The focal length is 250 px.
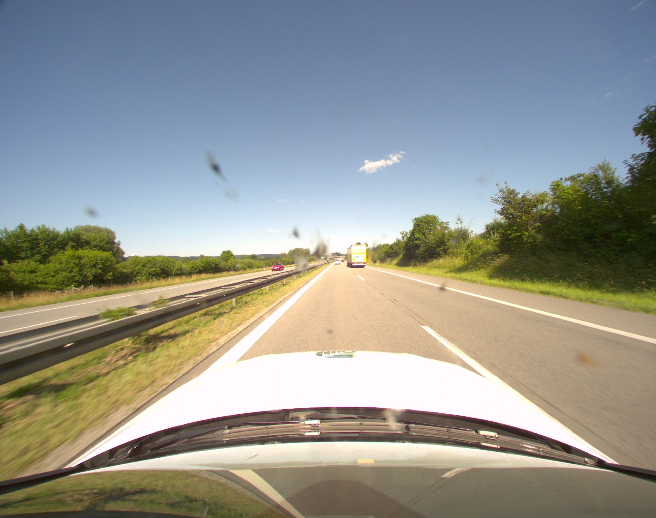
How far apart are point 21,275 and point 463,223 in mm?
45610

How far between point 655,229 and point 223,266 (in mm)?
57134

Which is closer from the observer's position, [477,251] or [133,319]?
[133,319]

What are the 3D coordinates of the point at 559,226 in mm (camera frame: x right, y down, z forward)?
(12775, -1709, 13790)

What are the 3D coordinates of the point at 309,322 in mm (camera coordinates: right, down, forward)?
(-565, 1538, 5930)

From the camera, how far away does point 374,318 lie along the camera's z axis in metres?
6.22

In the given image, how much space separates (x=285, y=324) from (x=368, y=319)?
2025 mm

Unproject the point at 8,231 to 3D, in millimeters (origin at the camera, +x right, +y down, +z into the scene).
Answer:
(-80548, -6424, 61023)

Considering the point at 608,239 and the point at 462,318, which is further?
the point at 608,239

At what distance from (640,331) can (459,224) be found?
3092cm

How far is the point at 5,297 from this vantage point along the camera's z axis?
18659 millimetres

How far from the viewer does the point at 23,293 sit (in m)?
19.9

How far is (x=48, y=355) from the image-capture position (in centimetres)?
262

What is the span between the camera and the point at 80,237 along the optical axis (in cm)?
6972

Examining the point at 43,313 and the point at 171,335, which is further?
the point at 43,313

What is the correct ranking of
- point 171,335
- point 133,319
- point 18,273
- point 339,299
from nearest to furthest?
point 133,319, point 171,335, point 339,299, point 18,273

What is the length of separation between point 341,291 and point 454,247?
69.1 ft

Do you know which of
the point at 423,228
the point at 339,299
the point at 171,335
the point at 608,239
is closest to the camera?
the point at 171,335

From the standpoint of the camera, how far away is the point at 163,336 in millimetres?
4809

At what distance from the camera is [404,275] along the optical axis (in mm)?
20731

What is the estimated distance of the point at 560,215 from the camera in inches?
534

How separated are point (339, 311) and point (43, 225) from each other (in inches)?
3812

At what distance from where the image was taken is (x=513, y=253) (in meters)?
18.3
